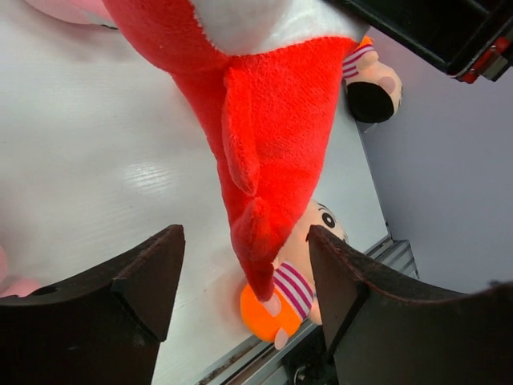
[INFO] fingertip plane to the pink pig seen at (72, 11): 209 mm
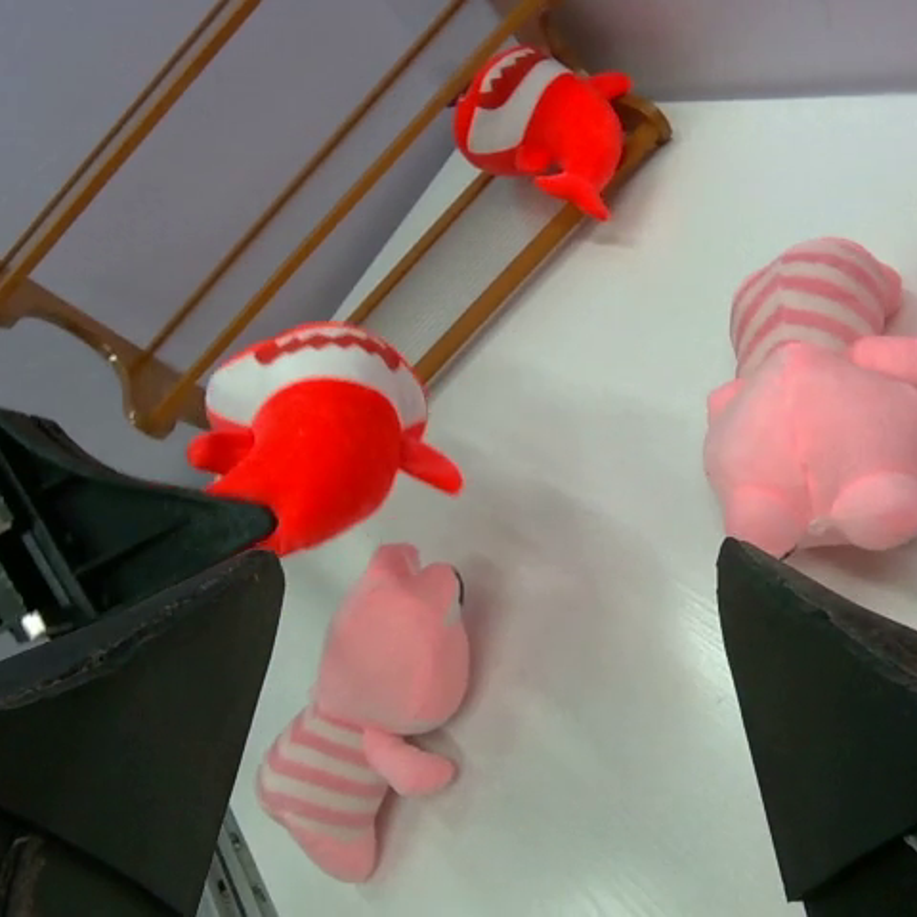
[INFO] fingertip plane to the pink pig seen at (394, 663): 113 mm
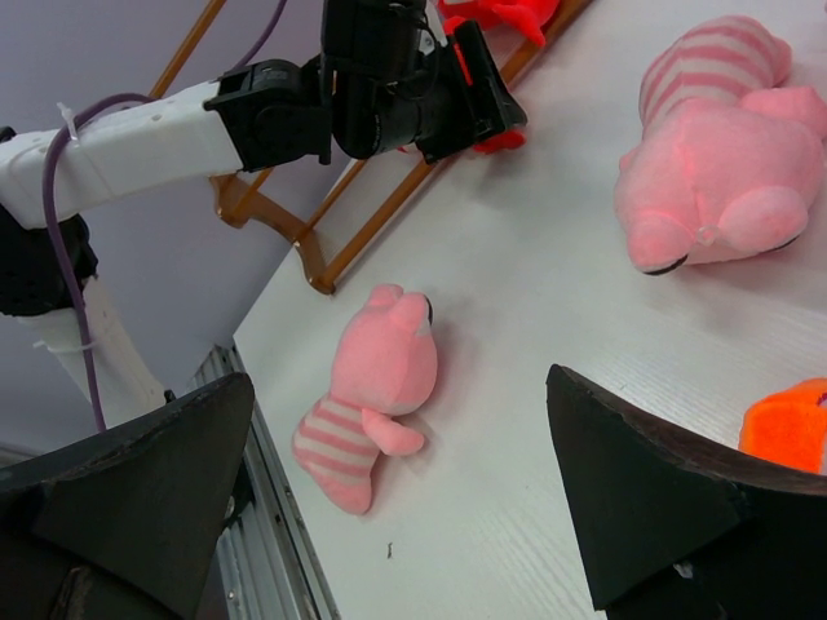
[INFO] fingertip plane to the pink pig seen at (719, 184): 147 mm
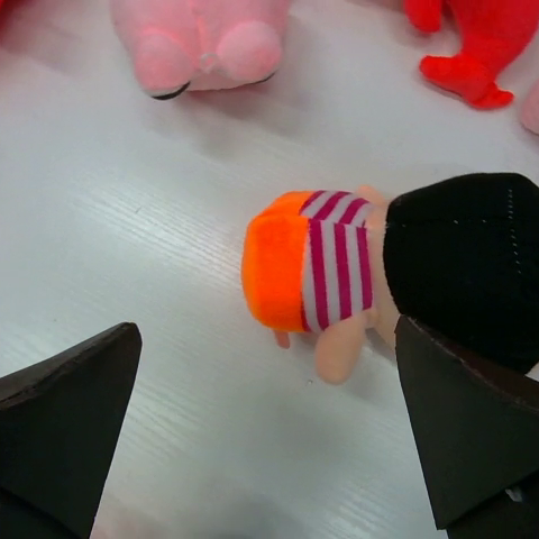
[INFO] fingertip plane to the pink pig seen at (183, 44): 182 mm
